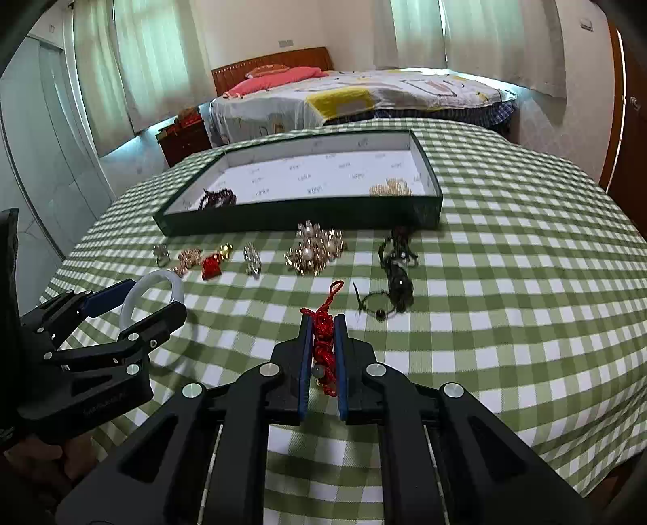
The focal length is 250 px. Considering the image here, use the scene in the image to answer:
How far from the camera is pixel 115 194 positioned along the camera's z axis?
1.91 metres

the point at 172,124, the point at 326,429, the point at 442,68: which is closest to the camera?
the point at 326,429

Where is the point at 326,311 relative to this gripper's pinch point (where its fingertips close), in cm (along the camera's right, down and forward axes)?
(0.1, -0.8, 0.6)

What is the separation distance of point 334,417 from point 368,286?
0.316 feet

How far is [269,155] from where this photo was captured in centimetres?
40.0

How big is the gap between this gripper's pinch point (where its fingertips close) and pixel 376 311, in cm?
4.9

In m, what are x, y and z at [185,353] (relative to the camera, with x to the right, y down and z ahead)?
(-0.106, 0.071, 0.159)

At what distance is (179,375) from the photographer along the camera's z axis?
5.73 inches

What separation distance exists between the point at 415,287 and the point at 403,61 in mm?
2163

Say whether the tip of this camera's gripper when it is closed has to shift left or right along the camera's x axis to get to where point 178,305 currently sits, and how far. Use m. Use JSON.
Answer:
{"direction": "left", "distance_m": 0.097}

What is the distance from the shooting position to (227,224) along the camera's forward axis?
0.25 meters

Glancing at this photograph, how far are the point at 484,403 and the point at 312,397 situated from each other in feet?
0.33

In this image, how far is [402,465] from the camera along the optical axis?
40 mm

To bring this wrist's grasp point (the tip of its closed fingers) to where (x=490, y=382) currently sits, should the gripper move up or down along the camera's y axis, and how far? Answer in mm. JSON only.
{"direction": "down", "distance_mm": 36}

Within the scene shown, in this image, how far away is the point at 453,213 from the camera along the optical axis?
0.23 metres

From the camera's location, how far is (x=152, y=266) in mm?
249

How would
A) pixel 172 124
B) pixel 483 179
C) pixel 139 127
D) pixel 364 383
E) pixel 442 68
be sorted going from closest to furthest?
pixel 364 383
pixel 483 179
pixel 442 68
pixel 139 127
pixel 172 124

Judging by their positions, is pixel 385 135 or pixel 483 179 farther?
pixel 385 135

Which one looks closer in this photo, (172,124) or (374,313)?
(374,313)

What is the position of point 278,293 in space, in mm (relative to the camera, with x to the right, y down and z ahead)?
(-36, 25, 190)

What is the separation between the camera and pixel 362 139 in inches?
14.16

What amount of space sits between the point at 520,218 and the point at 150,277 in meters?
0.36

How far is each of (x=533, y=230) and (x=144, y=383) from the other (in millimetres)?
329

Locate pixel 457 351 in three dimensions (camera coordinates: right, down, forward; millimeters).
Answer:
(83, 56, 131)

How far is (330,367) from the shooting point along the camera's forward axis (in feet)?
0.36

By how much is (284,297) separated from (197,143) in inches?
91.20

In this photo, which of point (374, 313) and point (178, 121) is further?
point (178, 121)
